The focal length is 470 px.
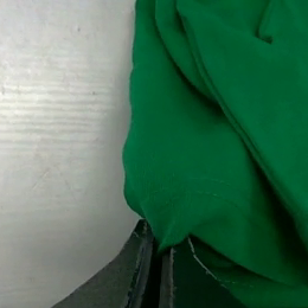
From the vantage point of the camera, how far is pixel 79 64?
255mm

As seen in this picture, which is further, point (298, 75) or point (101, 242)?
point (101, 242)

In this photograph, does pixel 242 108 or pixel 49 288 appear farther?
pixel 49 288

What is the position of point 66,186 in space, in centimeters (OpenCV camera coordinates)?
(-4.6, 1.8, 25.2)

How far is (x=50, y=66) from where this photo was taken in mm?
252

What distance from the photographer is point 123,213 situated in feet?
0.845

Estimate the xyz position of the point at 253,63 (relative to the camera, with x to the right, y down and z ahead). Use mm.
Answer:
(49, -44, 228)

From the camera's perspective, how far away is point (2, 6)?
24.8cm

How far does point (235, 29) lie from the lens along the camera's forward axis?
237mm

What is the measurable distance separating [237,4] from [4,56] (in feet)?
0.415

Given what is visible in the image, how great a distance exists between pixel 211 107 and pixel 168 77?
0.027m

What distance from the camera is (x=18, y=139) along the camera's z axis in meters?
0.247

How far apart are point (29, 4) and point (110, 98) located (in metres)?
0.064

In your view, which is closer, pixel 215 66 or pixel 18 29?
pixel 215 66

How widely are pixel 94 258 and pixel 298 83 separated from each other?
14.0 centimetres

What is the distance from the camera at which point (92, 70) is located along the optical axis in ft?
0.842

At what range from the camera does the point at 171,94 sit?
0.739 ft
